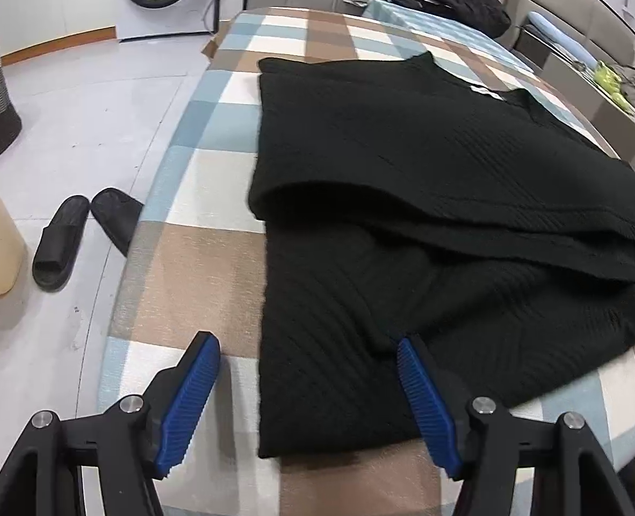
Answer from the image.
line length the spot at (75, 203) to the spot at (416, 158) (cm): 97
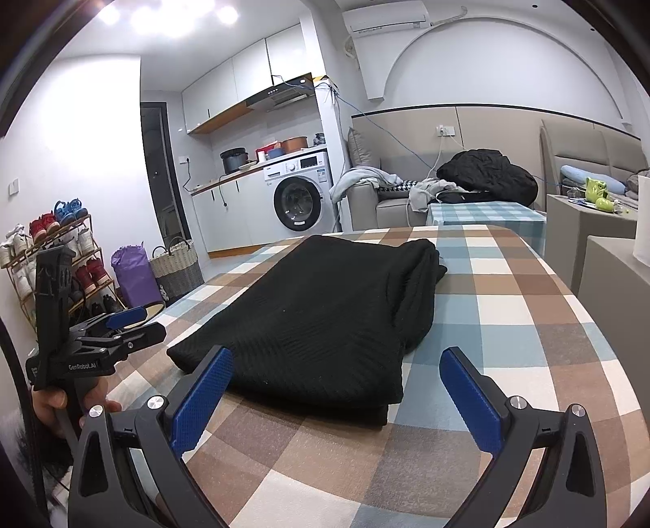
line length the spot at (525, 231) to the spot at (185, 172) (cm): 411
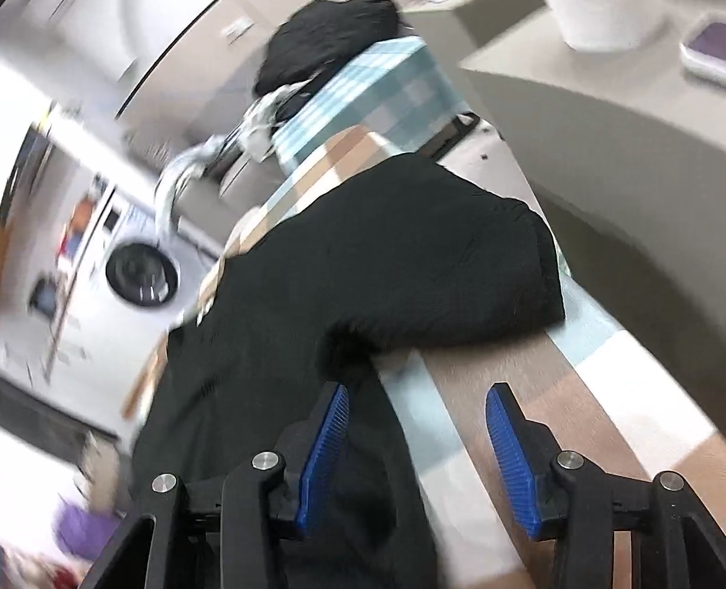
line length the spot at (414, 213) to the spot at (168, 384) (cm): 48
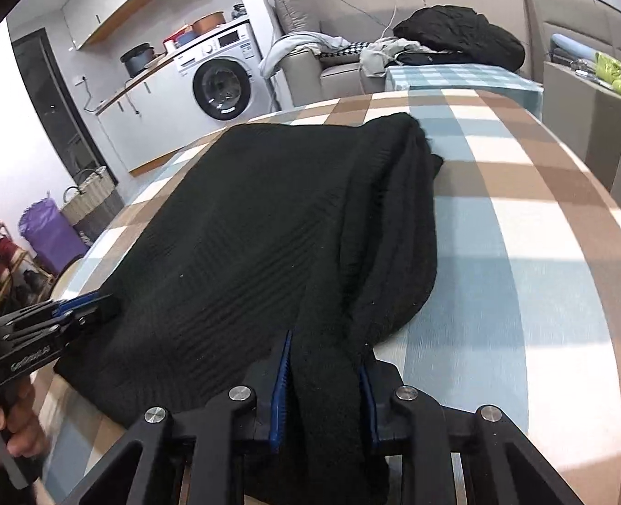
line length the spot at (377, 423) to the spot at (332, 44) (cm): 236
